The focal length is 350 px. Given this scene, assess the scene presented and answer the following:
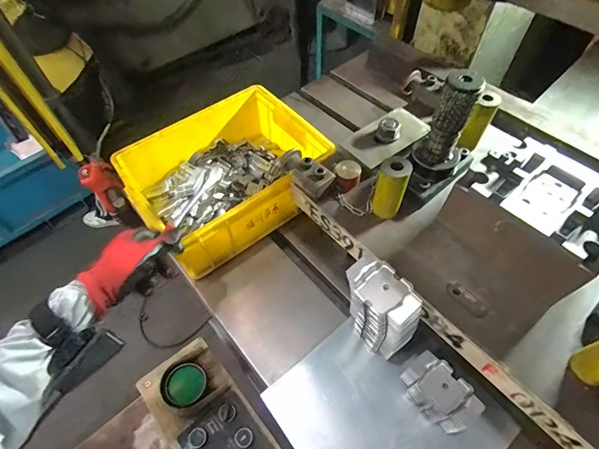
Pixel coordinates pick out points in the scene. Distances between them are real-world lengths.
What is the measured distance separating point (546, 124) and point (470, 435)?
62.3cm

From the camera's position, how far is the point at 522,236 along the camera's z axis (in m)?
0.468

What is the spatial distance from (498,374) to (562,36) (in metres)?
1.528

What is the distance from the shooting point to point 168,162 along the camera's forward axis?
708 millimetres

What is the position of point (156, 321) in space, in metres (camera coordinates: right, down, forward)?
(-0.627, 0.424, 1.519)

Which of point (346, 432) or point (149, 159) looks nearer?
point (346, 432)

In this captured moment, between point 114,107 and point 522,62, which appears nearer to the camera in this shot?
point 522,62

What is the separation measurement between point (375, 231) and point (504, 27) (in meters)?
0.689

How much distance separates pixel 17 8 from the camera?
128.9 centimetres

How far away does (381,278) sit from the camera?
0.438m

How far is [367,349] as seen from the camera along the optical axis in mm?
567

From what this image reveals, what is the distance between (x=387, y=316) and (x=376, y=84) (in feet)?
2.512

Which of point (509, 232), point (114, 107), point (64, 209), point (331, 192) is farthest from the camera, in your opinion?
point (114, 107)

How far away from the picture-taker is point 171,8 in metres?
2.213

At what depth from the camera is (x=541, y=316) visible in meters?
0.450

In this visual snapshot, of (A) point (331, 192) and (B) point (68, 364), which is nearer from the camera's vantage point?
(B) point (68, 364)

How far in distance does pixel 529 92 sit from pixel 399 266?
1.450 metres

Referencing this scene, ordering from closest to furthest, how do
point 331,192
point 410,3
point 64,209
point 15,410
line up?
point 15,410 → point 331,192 → point 410,3 → point 64,209

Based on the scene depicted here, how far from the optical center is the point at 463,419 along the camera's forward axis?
44.2cm

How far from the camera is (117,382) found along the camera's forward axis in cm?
147.9

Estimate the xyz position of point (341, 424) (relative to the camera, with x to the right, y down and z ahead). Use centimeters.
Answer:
(6.1, 29.1, 51.4)

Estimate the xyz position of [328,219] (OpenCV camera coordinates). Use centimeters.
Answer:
(4.6, -0.9, 56.1)

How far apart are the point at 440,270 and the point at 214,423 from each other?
464mm
